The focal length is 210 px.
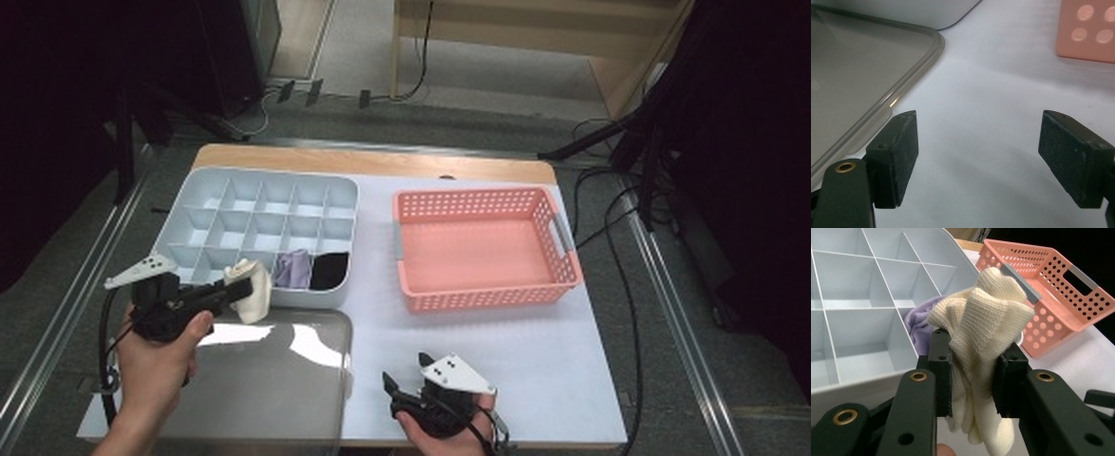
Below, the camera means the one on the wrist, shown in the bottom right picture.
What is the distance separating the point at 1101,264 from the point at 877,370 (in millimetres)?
1028

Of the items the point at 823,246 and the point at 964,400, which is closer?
the point at 964,400

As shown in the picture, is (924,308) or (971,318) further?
(924,308)

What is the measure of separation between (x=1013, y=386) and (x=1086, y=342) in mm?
474

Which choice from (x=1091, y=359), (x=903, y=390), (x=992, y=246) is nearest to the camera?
(x=903, y=390)

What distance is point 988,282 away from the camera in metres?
0.09

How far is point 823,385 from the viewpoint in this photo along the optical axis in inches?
6.82

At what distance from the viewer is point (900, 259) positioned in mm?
312

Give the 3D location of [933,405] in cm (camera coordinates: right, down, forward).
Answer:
(-0.8, 1.8, 5.8)

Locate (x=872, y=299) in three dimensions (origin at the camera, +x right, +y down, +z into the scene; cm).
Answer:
(-11.2, -5.2, 24.7)

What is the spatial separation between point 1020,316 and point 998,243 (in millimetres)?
345

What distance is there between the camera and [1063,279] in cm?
54.0

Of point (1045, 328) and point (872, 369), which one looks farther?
point (1045, 328)

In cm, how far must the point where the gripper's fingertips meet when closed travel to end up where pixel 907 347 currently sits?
8.5

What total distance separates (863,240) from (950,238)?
0.12m

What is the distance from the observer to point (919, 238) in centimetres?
31.5

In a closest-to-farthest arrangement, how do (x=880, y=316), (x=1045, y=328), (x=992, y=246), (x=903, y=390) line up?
(x=903, y=390) < (x=880, y=316) < (x=1045, y=328) < (x=992, y=246)

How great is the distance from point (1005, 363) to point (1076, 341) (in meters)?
0.45

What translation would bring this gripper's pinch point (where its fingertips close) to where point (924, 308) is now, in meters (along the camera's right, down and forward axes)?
(-0.040, -0.042, 0.094)

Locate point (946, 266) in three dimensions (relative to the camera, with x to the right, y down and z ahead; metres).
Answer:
(-0.024, -0.108, 0.293)

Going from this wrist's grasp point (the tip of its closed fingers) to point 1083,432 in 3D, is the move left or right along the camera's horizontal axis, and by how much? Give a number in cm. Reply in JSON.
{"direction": "right", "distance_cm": 2.7}

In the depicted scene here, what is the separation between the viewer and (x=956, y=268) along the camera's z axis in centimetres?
30.4

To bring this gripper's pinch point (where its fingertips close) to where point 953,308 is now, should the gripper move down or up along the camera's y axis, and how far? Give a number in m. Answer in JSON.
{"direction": "up", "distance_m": 0.023}

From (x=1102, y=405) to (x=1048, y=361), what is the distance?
3.77 inches

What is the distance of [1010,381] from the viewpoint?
0.260 feet

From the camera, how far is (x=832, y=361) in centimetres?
14.6

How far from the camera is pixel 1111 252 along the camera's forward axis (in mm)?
871
